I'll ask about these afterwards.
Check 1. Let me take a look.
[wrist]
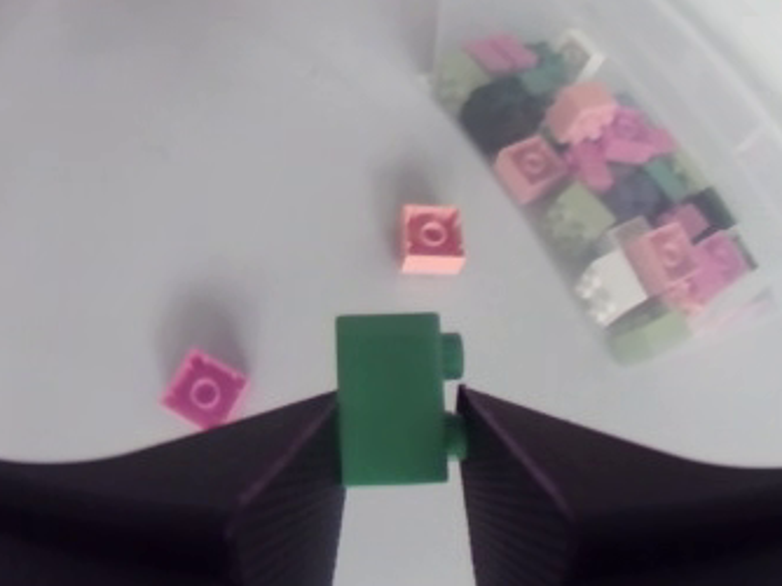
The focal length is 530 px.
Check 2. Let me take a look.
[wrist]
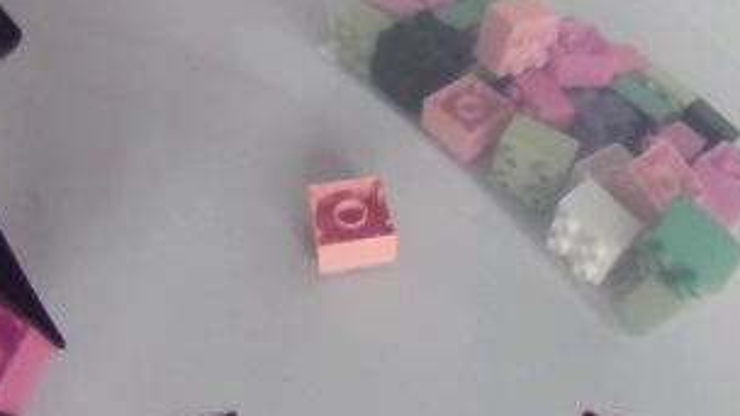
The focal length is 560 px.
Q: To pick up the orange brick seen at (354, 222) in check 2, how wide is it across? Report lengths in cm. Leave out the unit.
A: 3.1
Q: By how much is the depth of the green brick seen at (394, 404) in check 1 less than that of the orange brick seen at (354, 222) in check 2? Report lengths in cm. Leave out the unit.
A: 12.5
